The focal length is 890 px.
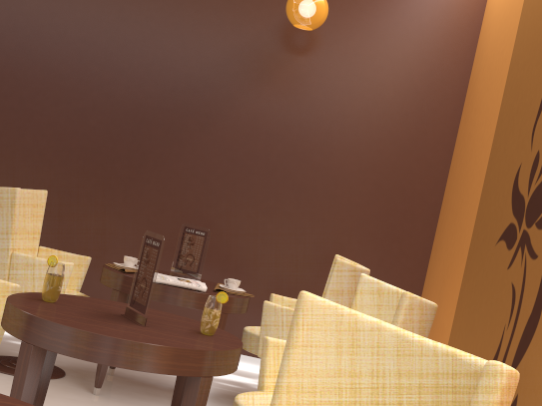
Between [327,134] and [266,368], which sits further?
[327,134]

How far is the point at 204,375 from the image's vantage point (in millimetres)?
3044

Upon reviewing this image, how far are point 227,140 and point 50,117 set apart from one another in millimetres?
1293

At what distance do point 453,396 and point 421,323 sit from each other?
4.57 feet

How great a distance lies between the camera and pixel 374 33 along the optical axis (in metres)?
6.72

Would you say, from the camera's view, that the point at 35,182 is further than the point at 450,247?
Yes

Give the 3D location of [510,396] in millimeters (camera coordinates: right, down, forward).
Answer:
(417, 337, 1520)

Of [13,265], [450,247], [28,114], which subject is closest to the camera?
[13,265]

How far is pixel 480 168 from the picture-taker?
5378 millimetres

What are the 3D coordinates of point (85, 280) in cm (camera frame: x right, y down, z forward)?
(-136, 57, 664)

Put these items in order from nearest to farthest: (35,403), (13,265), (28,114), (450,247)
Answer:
(35,403), (13,265), (450,247), (28,114)

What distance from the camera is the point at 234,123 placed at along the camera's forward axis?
6.71 m

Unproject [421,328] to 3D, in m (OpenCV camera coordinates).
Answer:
(0.55, 0.46, 3.19)

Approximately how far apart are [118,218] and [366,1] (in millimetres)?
2495

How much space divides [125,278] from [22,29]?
255 cm

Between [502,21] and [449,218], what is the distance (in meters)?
1.40

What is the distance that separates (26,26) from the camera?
6533 millimetres

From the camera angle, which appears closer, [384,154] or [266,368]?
[266,368]

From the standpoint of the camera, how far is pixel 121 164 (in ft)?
21.8

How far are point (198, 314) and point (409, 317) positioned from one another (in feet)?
12.3

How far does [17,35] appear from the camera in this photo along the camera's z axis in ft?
21.4

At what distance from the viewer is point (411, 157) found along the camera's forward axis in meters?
6.69

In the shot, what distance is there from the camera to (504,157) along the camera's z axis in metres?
4.73
